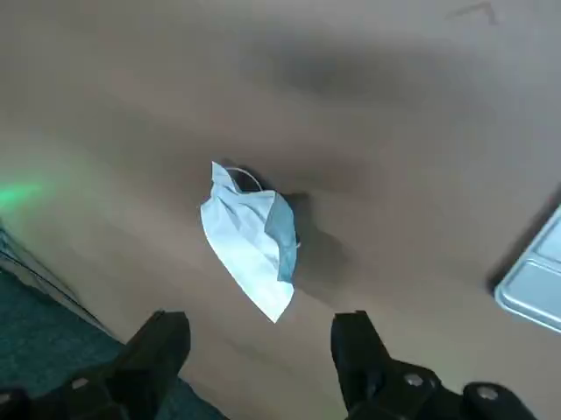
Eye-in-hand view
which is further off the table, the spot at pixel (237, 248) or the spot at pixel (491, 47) The spot at pixel (237, 248).
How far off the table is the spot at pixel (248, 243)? 0.018 metres.
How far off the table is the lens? 0.287 metres.
